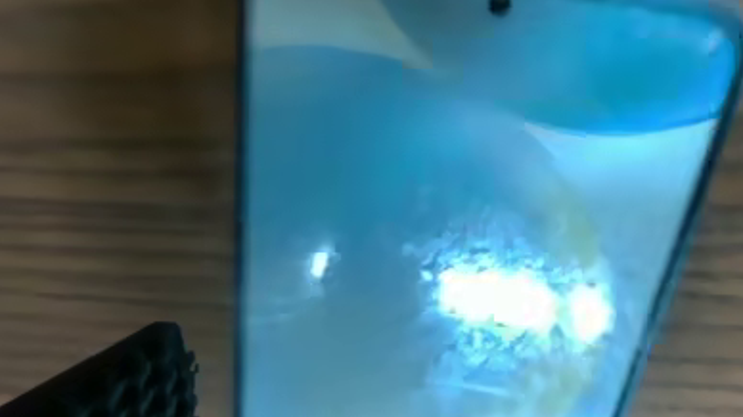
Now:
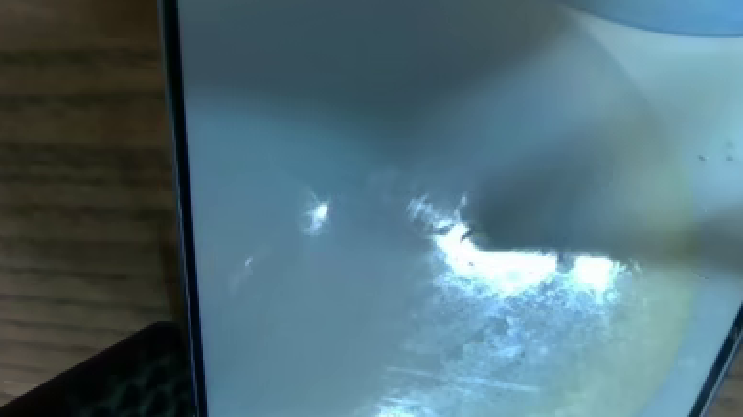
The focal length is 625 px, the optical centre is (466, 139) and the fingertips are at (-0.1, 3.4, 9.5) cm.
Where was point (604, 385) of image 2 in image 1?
[546, 385]
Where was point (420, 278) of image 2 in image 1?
[409, 304]
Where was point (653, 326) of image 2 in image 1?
[581, 339]
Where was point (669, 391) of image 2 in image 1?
[595, 391]
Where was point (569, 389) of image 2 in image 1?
[521, 389]
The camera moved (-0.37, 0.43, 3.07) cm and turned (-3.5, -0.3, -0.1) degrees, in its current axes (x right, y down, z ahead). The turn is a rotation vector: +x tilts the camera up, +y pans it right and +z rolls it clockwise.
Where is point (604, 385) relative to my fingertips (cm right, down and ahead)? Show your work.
Match in image 1: (546, 385)
Lens distortion: small
With the camera's turn undone = (546, 385) rotated by (3.5, 0.3, 0.1) degrees = (547, 342)
Shift in x = 547 - 604 = -57 px
Pixels from centre = 547 - 466 = 81 px
Depth = (focal length * move right - pixels from centre * move ahead) / shift = (625 * (-0.37) - 81 * 3.07) / (-57) = (-231.25 - 248.67) / (-57) = -479.92 / (-57) = 8.4 cm
Right of the camera = (x - centre x) * depth / focal length = (604 - 466) * 8.4 / 625 = 1.9 cm
Down from the camera = (y - centre y) * depth / focal length = (385 - 139) * 8.4 / 625 = 3.3 cm
From the fingertips = (right, down, depth) - fingertips = (1.9, 3.3, 8.4) - (-0.1, 3.4, 9.5) = (2.0, -0.1, -1.1) cm
Would closing now pinch that exact spot? yes
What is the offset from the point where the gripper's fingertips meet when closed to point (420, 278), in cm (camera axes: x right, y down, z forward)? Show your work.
Match in image 1: (409, 304)
Lens distortion: small
With the camera's turn undone = (409, 304) rotated by (3.5, 0.3, 0.1) degrees = (413, 264)
Shift in y = 264 - 278 = -14 px
Pixels from centre = 264 - 139 = 125 px
Depth = (focal length * move down - pixels from centre * move ahead) / shift = (625 * 0.43 - 125 * 3.07) / (-14) = (268.75 - 383.75) / (-14) = -115 / (-14) = 8.2 cm
Right of the camera = (x - centre x) * depth / focal length = (420 - 466) * 8.2 / 625 = -0.6 cm
Down from the camera = (y - centre y) * depth / focal length = (278 - 139) * 8.2 / 625 = 1.8 cm
From the fingertips = (right, down, depth) - fingertips = (-0.6, 1.8, 8.2) - (-0.1, 3.4, 9.5) = (-0.5, -1.6, -1.3) cm
Would closing now pinch that exact spot? no
